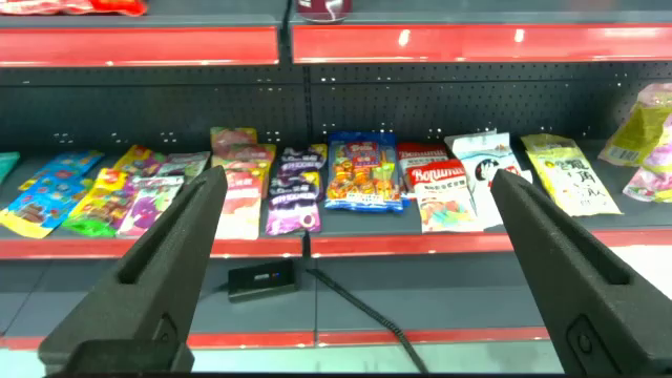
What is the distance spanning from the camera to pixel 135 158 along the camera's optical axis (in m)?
0.820

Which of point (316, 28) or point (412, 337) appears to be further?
point (412, 337)

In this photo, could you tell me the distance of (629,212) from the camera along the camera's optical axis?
729 mm

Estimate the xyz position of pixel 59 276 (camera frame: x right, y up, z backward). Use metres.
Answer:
(-0.857, -0.254, -1.074)

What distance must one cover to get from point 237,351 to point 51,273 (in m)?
0.658

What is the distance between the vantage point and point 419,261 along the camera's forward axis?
107.3 cm

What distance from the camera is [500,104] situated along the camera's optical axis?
31.57 inches

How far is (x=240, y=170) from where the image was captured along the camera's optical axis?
73.8 centimetres

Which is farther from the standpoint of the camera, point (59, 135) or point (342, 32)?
point (59, 135)

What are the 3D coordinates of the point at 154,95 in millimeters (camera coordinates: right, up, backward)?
(-395, 221, -759)

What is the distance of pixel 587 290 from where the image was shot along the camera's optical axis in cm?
8.0

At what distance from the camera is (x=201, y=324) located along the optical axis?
3.068 ft

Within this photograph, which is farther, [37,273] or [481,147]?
[37,273]

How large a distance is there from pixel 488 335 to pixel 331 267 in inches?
19.18

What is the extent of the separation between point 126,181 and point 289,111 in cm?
39.2

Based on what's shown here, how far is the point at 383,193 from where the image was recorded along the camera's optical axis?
0.707 m

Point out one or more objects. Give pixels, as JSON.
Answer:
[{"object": "cable", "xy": [370, 311]}]

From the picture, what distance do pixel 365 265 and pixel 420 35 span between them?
0.791 m
